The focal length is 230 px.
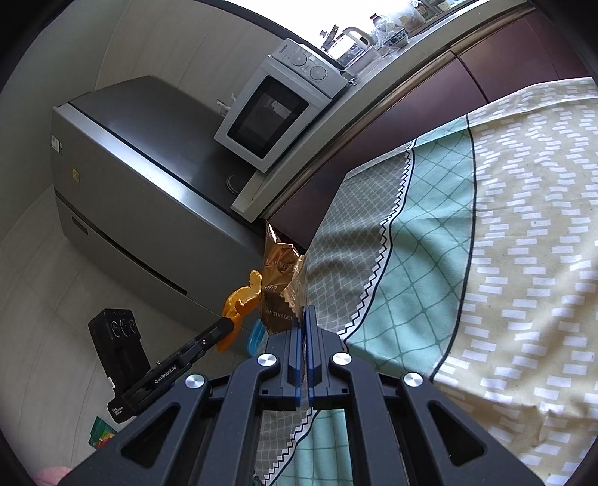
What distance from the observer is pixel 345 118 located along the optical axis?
443 mm

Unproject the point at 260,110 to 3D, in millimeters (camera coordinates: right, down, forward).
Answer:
(-132, -487, 629)

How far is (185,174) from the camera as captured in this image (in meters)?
0.646

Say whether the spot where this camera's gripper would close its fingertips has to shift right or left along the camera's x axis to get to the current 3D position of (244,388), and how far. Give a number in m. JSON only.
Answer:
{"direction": "left", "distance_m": 0.019}

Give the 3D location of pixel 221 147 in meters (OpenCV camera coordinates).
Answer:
(-0.326, -0.459, 0.830)

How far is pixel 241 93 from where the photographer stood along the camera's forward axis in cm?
58.5

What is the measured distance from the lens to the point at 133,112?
0.589m

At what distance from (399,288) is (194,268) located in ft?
2.597

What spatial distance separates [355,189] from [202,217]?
1.545 feet

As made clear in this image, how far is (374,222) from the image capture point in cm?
23.3

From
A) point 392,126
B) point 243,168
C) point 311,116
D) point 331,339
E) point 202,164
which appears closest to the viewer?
point 331,339

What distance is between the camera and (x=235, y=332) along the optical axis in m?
0.241

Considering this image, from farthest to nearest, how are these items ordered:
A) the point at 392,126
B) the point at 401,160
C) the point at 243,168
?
the point at 243,168 → the point at 392,126 → the point at 401,160

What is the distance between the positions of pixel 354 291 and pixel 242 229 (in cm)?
55.6

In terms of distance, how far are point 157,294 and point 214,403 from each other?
124.4 cm

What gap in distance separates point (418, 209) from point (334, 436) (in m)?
0.210

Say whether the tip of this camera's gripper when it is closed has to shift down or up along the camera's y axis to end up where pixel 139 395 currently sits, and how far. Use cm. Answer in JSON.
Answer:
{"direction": "down", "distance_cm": 9.1}

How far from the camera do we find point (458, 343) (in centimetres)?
10.7

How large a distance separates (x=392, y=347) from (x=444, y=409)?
9.7cm

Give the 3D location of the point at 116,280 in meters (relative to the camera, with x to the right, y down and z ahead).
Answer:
(-1.136, 0.132, 1.073)

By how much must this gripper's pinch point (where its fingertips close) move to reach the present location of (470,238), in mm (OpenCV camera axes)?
(124, -52, 6)

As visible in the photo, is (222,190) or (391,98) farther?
(222,190)

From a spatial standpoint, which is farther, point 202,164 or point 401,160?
point 202,164

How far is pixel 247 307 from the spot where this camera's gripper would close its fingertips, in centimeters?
11.6

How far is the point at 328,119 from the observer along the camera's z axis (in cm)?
45.5

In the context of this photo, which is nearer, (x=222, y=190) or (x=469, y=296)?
(x=469, y=296)

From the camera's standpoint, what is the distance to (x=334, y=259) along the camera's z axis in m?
0.268
